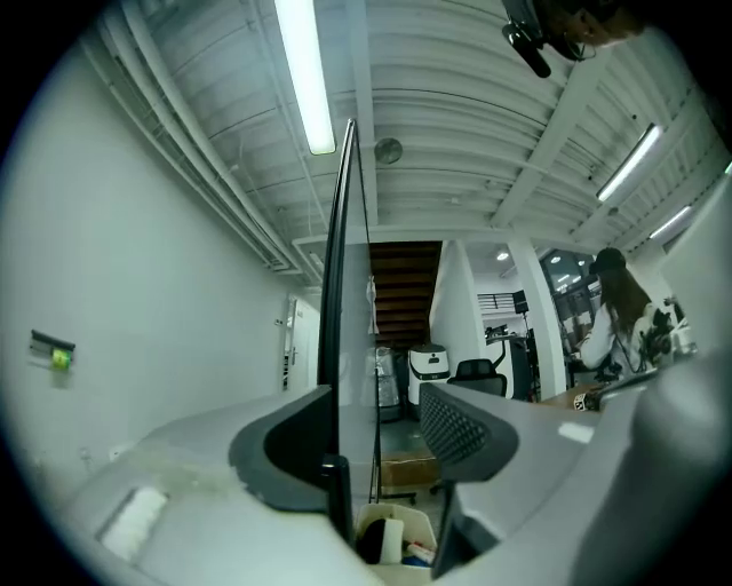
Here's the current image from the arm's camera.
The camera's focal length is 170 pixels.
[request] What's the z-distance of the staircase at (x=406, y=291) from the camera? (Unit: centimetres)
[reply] The staircase at (x=406, y=291) sits about 300.8 centimetres away.
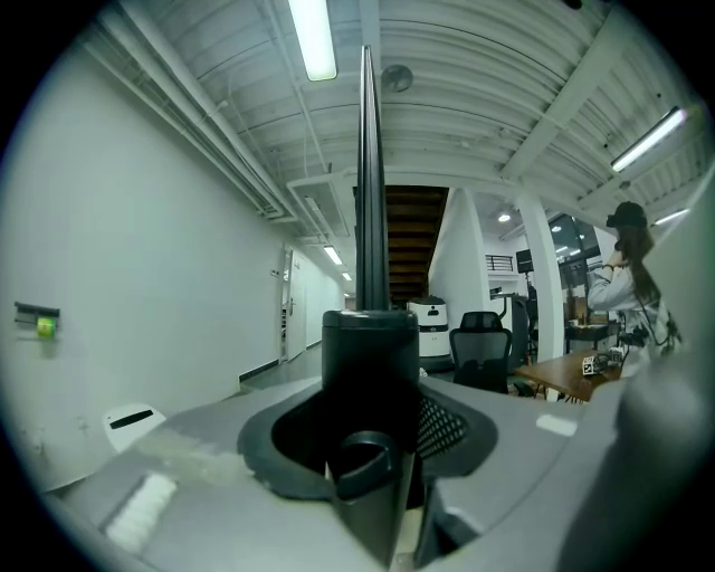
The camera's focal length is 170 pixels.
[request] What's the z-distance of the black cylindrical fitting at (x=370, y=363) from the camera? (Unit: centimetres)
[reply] The black cylindrical fitting at (x=370, y=363) sits about 7.8 centimetres away.
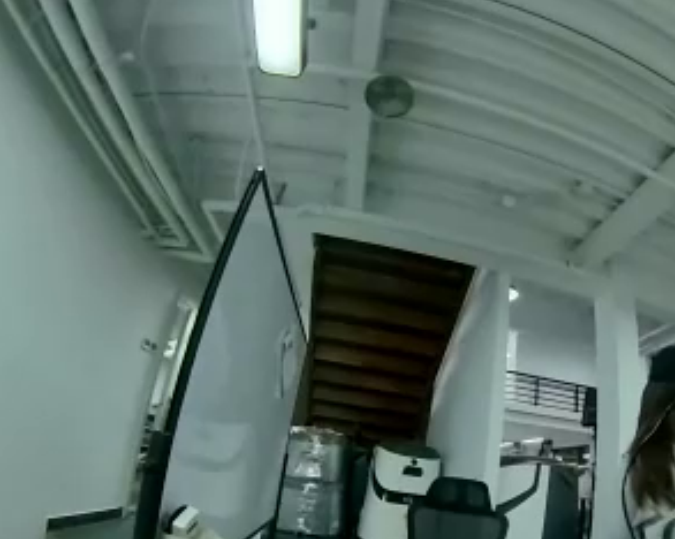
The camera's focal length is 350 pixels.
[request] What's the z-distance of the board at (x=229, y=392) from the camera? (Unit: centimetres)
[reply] The board at (x=229, y=392) sits about 81.2 centimetres away.
